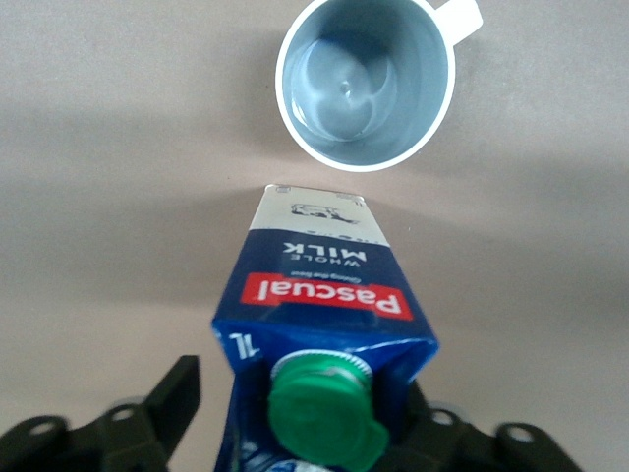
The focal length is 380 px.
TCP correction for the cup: Right by 4.3 cm, then up by 16.9 cm
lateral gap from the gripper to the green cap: Right by 1.2 cm
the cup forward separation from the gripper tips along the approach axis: 10.7 cm
